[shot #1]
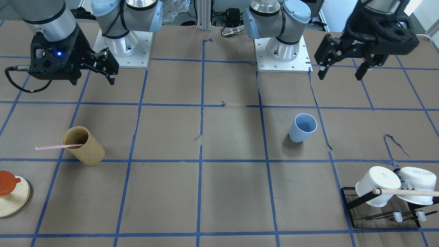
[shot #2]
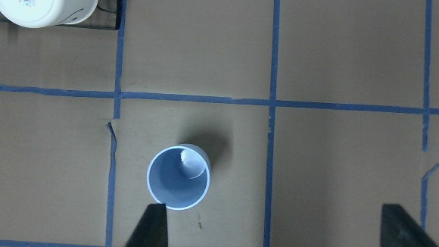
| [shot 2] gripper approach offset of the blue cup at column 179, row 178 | 0.347 m |
